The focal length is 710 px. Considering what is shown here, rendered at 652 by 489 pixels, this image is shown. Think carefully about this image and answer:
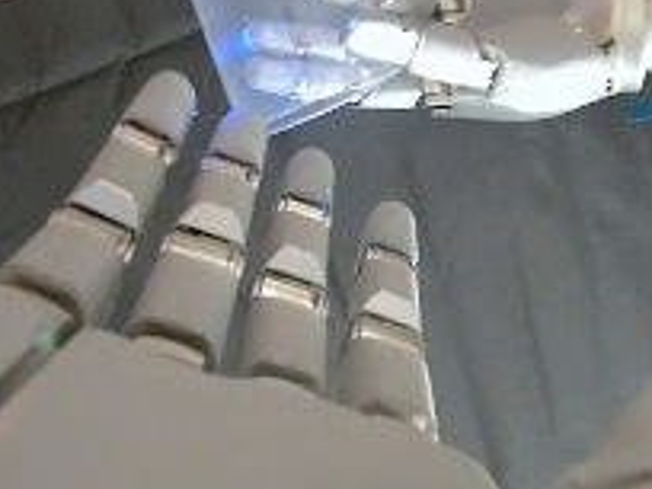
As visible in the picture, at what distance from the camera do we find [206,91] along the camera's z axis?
632 millimetres

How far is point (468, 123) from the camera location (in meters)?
0.711

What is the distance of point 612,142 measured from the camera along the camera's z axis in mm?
761

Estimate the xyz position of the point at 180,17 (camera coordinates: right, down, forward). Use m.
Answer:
(-0.126, -0.184, 0.619)

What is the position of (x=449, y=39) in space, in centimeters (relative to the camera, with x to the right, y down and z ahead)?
(5.1, -7.9, 29.1)

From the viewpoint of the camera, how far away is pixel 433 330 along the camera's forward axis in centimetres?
72.5

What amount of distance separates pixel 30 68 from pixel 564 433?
63.3cm

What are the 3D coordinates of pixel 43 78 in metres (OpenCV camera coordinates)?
(-0.234, -0.128, 0.592)

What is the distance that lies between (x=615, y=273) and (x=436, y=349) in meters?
0.224

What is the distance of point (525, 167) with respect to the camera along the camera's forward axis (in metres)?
0.734

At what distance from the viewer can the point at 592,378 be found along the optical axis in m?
0.785

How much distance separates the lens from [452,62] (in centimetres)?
29.0

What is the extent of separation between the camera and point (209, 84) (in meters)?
0.632

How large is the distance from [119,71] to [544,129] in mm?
427

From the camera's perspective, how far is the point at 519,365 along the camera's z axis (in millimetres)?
757
